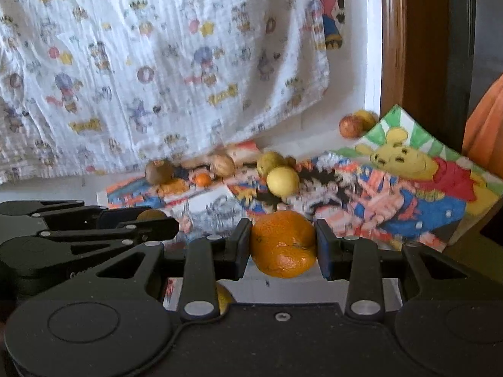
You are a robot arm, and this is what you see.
Prompt: Check this for me: is the round fruit at 283,180 wider than 100 mm?
Response: No

Prompt: If the robot picked up the yellow fruit at 268,161 and set it down at the orange at 283,238, would the object move farther from the camera or closer to the camera?
Response: Closer

Prompt: Image-space vertical direction needed to move the orange at 283,238 onto the yellow fruit at 268,161: up or down?
Response: Up

Prompt: In comparison to the orange at 283,238, how is the round fruit at 283,180 placed relative to the camera: farther or closer?
Response: Farther

